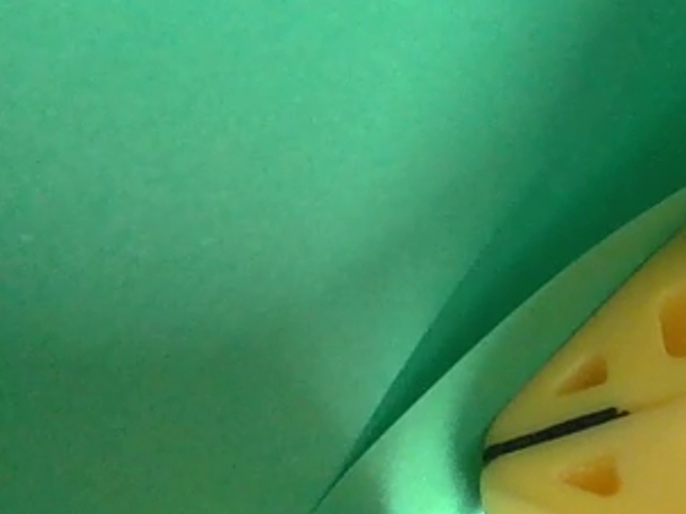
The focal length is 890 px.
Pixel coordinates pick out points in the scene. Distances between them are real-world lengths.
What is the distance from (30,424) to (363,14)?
0.039 m

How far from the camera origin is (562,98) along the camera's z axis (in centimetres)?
8.9

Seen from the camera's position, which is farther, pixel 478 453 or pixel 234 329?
pixel 478 453

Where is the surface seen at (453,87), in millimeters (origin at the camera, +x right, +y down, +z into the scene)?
(10, -15, 79)

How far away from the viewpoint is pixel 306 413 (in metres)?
0.080

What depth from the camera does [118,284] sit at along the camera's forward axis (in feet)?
0.211

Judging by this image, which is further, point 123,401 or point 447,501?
point 447,501

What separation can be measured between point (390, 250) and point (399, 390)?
0.015 metres

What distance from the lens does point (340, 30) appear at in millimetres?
69

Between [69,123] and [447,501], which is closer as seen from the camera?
[69,123]

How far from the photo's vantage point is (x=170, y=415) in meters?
0.071

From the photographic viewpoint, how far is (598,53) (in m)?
0.090

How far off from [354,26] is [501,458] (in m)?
0.050

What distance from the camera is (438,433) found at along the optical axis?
9.3 centimetres

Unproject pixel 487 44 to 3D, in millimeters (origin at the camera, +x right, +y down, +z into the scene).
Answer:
(13, -19, 80)

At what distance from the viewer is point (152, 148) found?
0.205ft

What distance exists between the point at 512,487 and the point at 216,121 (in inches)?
2.00
